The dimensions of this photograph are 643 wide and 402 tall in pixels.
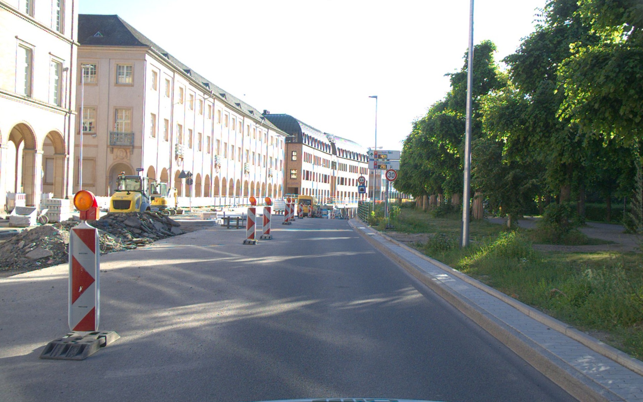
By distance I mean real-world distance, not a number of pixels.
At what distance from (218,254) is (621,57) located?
11277 millimetres

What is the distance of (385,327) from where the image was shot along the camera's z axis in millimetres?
6687

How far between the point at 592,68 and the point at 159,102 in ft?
138

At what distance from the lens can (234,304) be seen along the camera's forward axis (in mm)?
7847

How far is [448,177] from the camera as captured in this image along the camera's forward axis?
42395 millimetres

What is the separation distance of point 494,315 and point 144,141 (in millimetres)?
43645

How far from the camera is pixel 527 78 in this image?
21660 millimetres

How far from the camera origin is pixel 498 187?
28407mm

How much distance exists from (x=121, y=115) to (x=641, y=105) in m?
41.7

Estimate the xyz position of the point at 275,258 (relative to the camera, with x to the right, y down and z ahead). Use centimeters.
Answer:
(-133, 151, 1396)

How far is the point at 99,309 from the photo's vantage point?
5.55 m

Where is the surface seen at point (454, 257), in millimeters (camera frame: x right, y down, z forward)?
(2889, 1275, 12198)

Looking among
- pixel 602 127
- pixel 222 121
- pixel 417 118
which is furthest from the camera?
pixel 222 121

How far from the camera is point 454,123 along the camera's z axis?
1355 inches

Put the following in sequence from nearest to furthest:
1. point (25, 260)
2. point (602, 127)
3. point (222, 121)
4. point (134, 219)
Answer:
point (25, 260), point (602, 127), point (134, 219), point (222, 121)

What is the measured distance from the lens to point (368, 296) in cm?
871

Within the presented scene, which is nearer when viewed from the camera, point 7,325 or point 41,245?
point 7,325

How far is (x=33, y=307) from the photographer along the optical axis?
24.5 ft

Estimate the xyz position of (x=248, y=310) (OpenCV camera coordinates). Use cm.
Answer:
(-108, 148, 747)

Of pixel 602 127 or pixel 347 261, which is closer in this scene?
pixel 347 261

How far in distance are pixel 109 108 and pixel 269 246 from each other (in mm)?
34078

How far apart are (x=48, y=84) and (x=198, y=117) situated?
30.3 metres

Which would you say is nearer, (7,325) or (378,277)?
(7,325)
